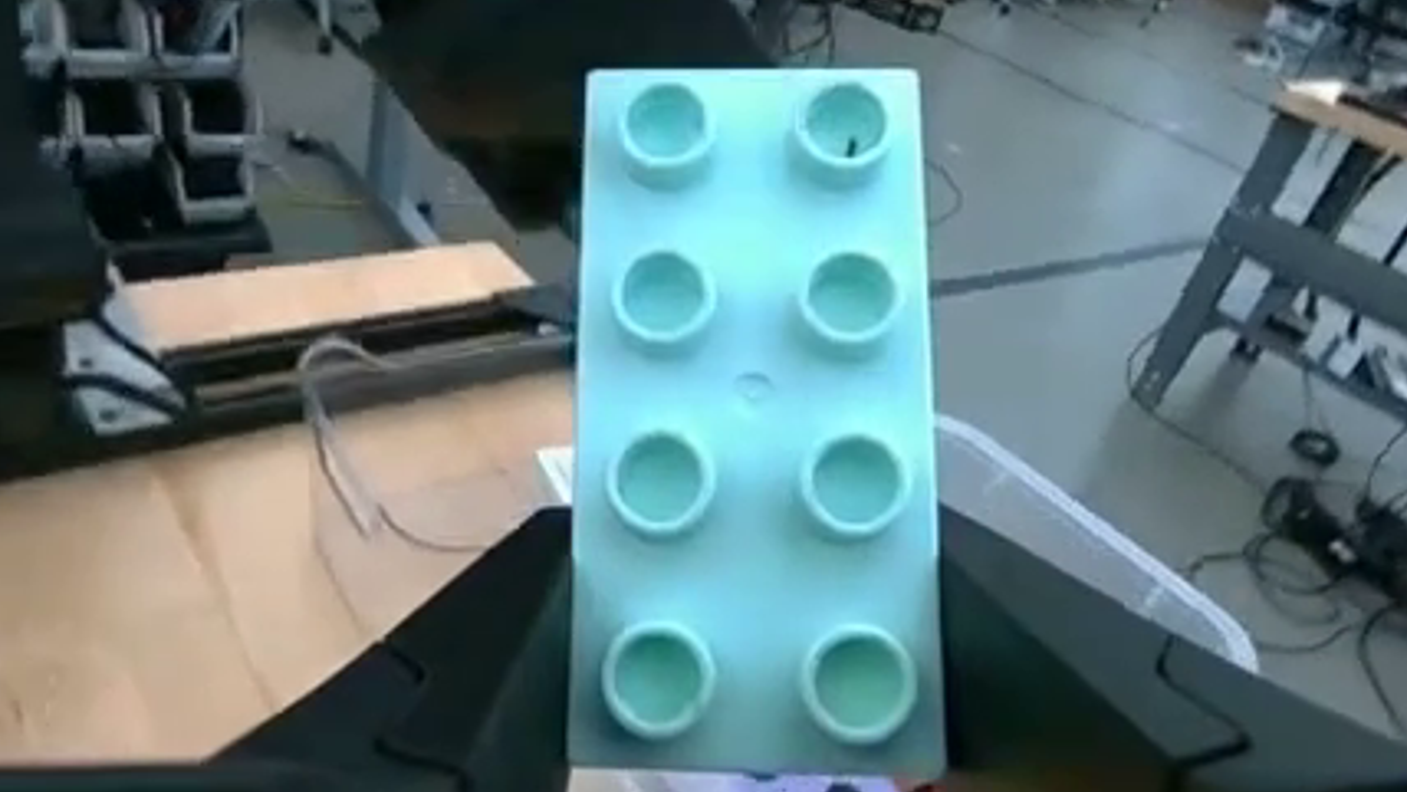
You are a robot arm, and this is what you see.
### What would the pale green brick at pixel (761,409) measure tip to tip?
The longest side of the pale green brick at pixel (761,409) is approximately 6.5 centimeters.

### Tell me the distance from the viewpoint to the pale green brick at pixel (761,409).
The pale green brick at pixel (761,409) is at a depth of 9.5 centimeters.

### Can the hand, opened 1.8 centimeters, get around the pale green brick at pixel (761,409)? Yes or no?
No.

